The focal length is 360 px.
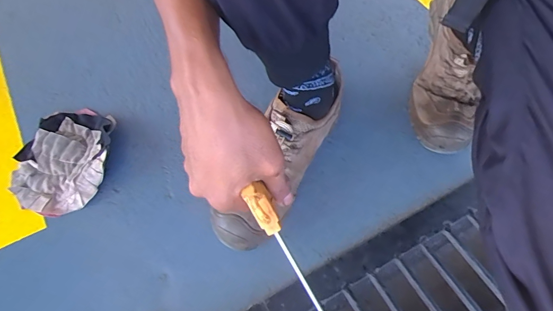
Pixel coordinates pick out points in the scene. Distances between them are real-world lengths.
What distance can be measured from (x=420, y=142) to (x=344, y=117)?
121mm

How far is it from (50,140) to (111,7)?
0.366 metres

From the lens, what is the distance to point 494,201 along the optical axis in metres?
0.306

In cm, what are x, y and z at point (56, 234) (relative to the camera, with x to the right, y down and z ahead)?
(-31.2, 11.2, 49.2)

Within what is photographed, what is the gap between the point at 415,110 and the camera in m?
0.586

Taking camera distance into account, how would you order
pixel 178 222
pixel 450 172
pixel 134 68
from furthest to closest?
pixel 134 68
pixel 450 172
pixel 178 222

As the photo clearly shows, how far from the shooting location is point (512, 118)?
31.0 cm

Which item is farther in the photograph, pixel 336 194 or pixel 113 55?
pixel 113 55

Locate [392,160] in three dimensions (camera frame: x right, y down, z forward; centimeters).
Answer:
(17.9, 0.8, 57.1)

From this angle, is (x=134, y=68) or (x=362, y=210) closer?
(x=362, y=210)

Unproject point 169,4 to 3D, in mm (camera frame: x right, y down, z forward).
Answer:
(-89, -125, 294)

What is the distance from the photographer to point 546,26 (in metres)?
0.300

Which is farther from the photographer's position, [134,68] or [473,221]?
[134,68]

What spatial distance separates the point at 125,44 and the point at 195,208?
37.9 centimetres

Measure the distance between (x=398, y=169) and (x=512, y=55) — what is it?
0.878ft

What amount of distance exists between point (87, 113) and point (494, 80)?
0.560 m

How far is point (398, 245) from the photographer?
0.500 m

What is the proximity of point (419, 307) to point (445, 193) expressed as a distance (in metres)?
0.176

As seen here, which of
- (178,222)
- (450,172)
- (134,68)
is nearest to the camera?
(178,222)

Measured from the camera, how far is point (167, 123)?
57.2cm

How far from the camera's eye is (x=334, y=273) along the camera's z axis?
476mm

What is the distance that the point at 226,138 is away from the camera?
28.9 centimetres

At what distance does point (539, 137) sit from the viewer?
0.295m
